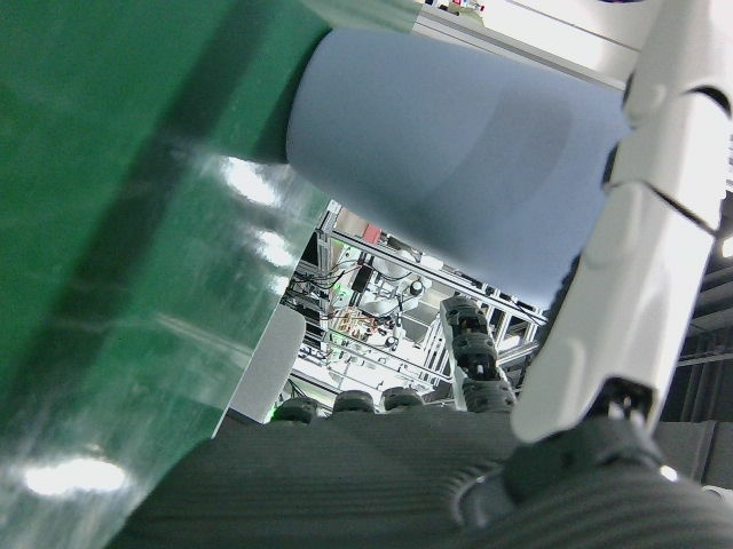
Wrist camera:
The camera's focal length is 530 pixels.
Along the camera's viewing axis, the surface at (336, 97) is 157 mm out.
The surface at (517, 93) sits 139 mm from the camera.
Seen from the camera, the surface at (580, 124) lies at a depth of 133 mm.
